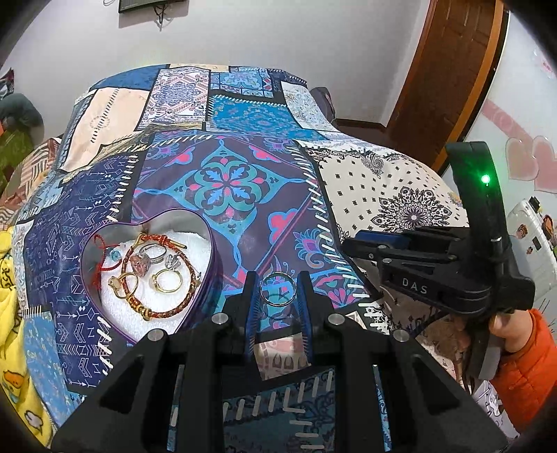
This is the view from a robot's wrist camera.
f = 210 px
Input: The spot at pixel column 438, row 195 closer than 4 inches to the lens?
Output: No.
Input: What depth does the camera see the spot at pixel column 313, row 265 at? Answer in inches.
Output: It's about 7.3 inches away.
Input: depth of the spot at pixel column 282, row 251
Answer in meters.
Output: 0.186 meters.
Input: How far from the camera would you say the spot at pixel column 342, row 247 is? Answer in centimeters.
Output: I'd say 20.7 centimeters.
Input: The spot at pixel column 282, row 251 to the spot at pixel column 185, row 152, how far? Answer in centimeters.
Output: Around 15.2 centimeters.
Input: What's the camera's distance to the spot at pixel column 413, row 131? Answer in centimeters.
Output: 155.5 centimeters, roughly.
